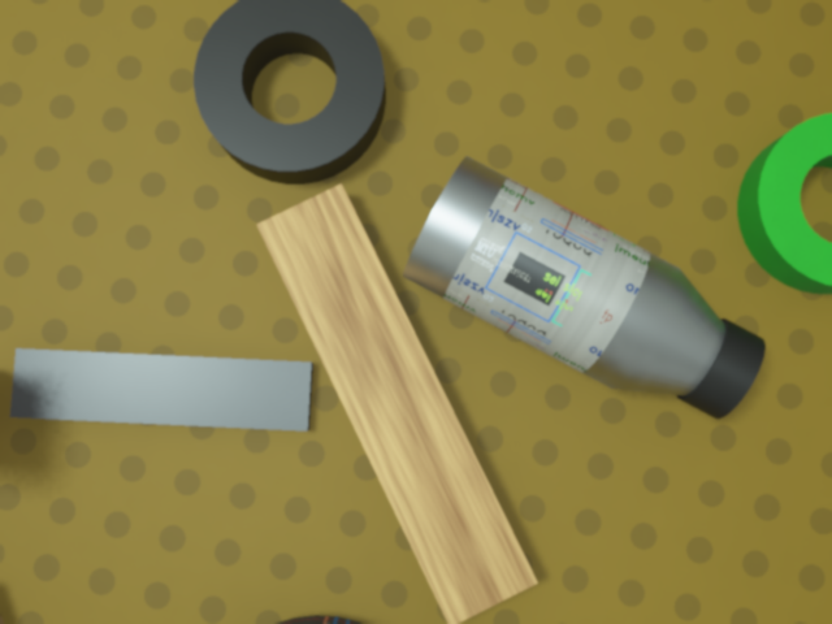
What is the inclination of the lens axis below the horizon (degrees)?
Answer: 85
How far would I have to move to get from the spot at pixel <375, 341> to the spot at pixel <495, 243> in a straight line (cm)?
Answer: 5.5
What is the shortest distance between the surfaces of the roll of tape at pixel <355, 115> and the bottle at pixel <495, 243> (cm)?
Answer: 3.4
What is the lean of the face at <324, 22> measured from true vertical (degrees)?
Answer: 90
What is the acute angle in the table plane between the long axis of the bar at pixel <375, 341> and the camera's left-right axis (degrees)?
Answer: 64
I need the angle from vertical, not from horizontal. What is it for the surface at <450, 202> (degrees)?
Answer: 85
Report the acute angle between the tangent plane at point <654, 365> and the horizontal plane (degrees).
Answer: 42
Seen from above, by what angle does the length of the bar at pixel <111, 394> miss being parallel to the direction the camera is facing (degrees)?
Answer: 88
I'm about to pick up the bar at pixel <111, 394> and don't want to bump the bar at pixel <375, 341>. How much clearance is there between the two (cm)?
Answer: 0.4
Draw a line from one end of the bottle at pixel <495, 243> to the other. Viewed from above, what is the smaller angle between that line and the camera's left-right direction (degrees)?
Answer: 28
